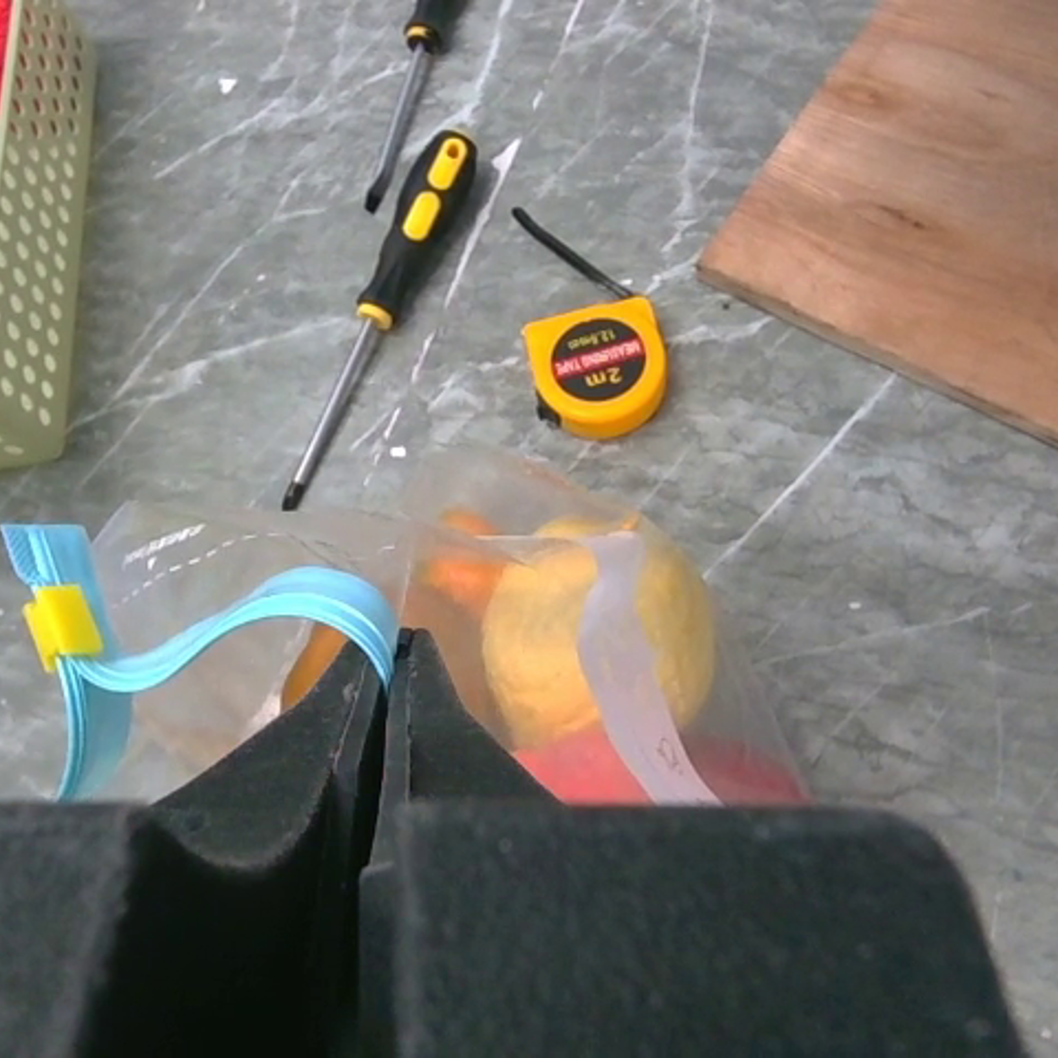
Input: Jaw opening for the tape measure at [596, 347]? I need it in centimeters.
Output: Maybe 5.6 cm.
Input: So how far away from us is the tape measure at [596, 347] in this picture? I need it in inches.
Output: Close to 16.0 in.
